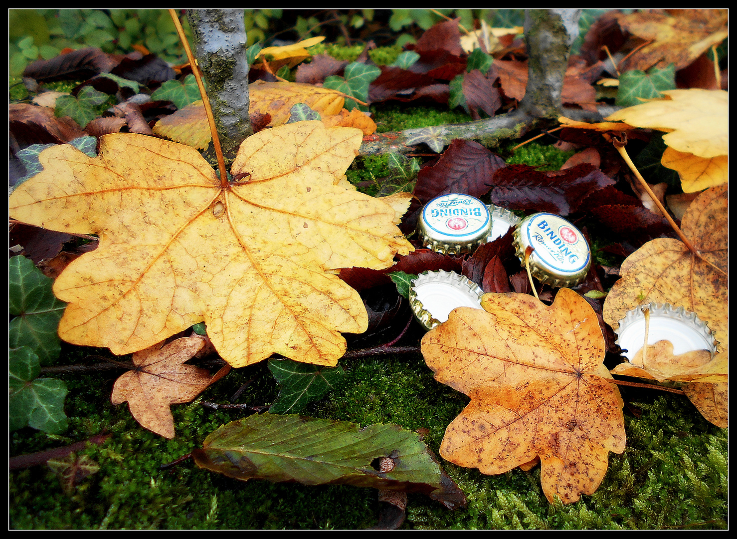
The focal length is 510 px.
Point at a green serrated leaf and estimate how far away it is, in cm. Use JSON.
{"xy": [324, 455], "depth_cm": 13.7}
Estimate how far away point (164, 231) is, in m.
0.143
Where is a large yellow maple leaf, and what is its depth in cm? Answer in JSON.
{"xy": [213, 242], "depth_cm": 14.6}
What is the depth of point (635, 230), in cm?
21.0
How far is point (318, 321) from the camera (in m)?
0.142
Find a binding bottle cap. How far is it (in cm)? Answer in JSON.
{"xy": [664, 330], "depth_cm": 19.2}
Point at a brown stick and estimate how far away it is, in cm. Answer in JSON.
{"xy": [52, 452], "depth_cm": 13.4}
